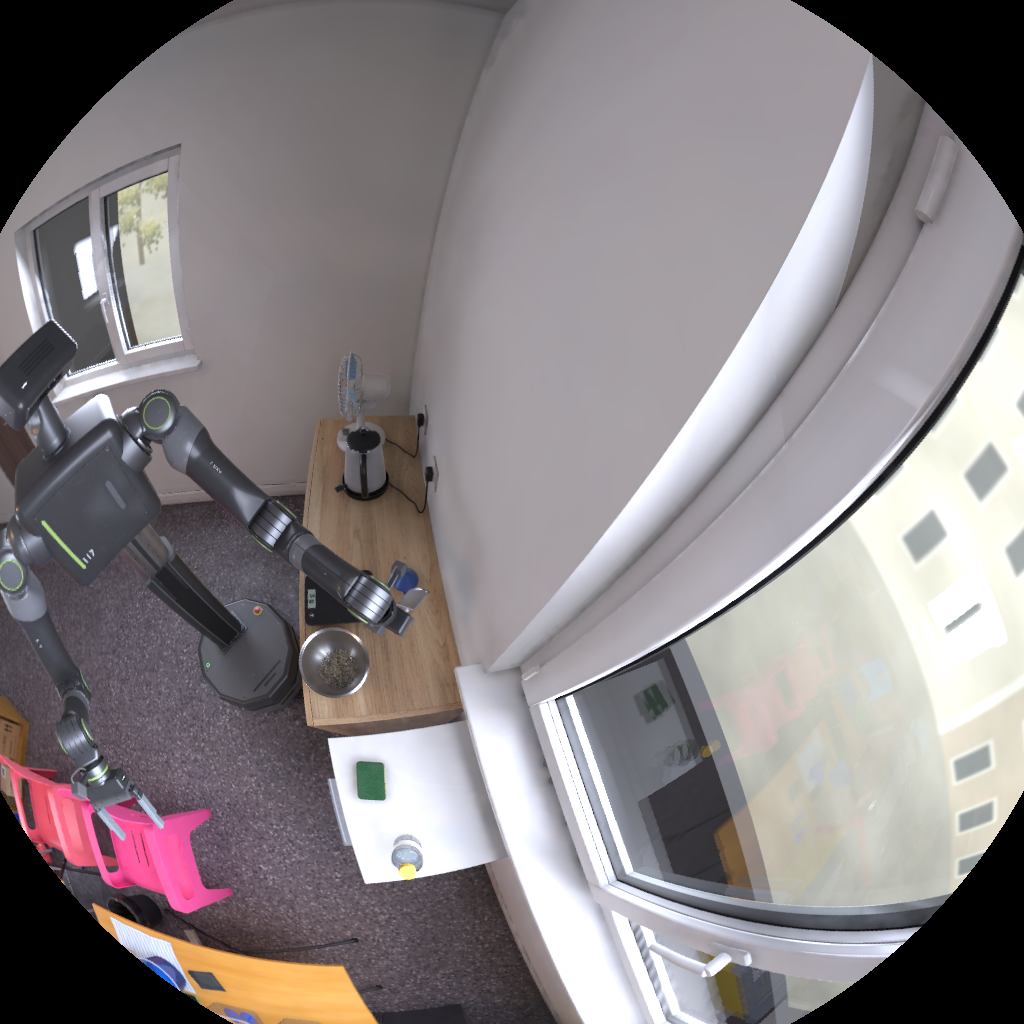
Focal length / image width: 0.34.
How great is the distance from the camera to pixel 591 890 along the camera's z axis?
0.398 m

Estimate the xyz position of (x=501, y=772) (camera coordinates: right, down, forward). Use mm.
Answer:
(-22, 536, 585)

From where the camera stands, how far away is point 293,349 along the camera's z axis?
130.6 cm

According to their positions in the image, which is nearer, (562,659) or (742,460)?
(742,460)

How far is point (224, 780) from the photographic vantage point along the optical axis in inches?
35.37

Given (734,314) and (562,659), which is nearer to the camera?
(734,314)

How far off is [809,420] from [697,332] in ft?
0.322

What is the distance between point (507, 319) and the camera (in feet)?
1.579

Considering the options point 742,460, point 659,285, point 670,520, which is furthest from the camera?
point 670,520

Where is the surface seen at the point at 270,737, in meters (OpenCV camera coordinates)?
(-1.140, 1.064, 1.139)

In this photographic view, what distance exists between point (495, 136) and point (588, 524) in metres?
0.888

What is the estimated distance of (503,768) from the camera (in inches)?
23.29

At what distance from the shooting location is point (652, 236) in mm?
202

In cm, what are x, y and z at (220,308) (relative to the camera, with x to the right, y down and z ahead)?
(-128.7, -89.9, 98.3)

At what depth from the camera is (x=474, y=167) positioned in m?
0.616

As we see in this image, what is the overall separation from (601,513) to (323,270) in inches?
60.40

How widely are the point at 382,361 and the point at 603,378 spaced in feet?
5.129

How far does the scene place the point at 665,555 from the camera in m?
0.344

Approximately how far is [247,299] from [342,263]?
46.2cm

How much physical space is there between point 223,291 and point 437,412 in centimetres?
120.8

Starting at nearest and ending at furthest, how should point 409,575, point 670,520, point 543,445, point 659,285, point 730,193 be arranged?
point 730,193, point 659,285, point 670,520, point 543,445, point 409,575

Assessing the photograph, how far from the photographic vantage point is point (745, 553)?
232 mm

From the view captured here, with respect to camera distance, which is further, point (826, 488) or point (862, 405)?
point (826, 488)
